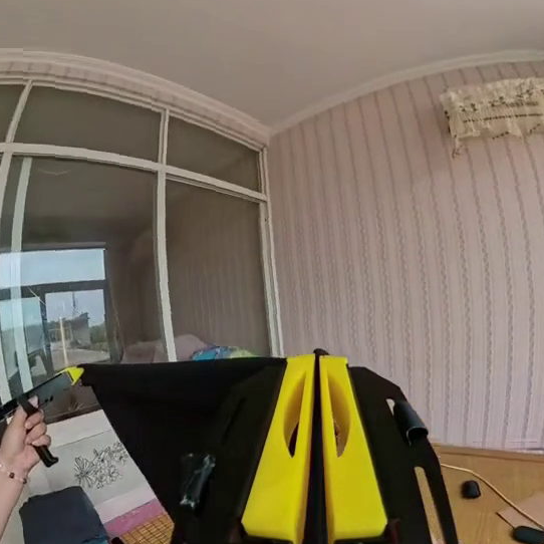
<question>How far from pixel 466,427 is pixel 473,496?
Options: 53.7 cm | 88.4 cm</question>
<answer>53.7 cm</answer>
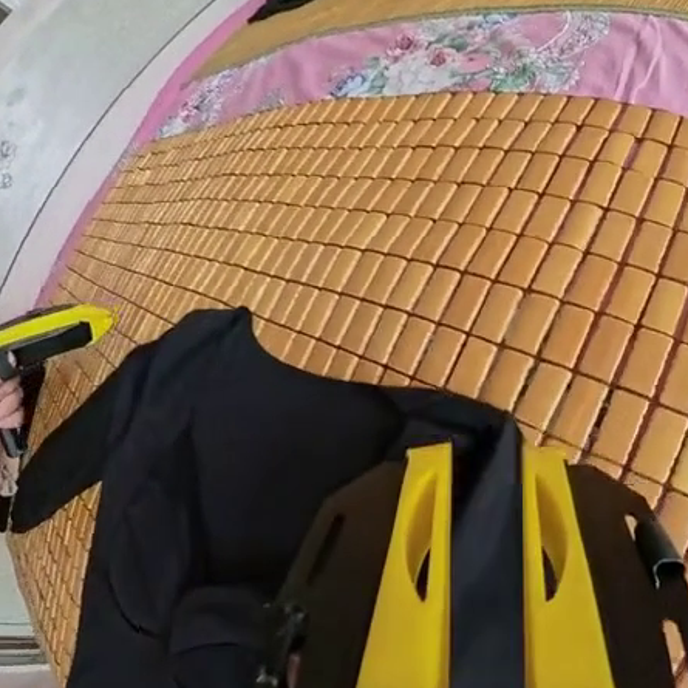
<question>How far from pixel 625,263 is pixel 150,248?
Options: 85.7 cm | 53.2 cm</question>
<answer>53.2 cm</answer>
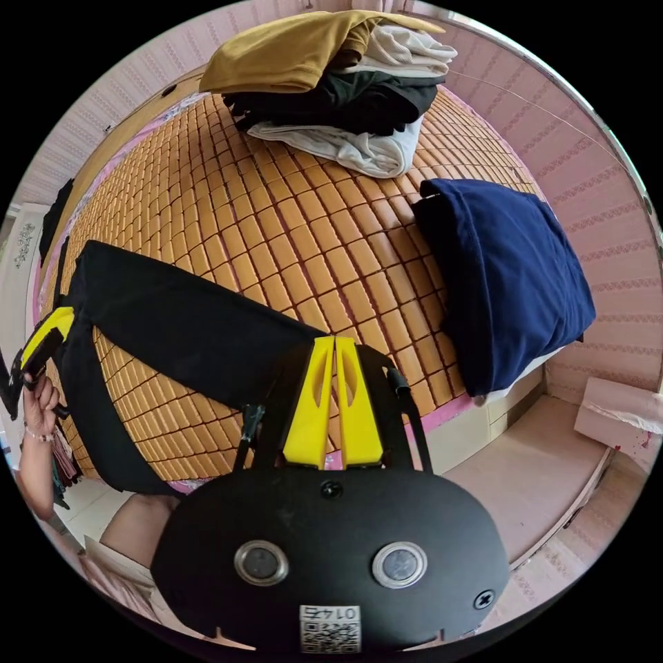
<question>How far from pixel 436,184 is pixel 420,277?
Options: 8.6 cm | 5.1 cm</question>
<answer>8.6 cm</answer>
